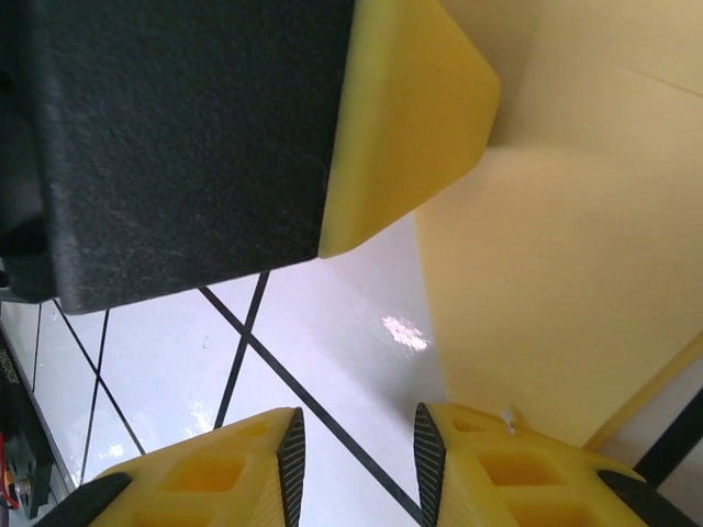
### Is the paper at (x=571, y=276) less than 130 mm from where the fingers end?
yes

